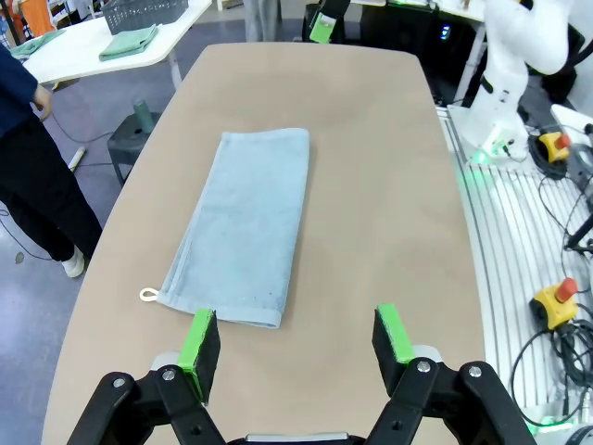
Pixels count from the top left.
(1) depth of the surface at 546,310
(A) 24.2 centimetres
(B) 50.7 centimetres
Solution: B
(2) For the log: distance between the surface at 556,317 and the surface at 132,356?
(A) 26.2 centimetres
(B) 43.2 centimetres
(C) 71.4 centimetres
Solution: C
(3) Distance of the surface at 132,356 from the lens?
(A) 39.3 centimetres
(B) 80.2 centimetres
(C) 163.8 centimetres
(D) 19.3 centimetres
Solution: A
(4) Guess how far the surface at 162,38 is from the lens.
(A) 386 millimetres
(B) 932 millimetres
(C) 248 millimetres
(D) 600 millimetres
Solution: B
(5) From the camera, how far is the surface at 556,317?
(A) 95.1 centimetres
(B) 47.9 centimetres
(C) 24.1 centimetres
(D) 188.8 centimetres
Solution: B
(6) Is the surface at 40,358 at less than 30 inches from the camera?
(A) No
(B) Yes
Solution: A
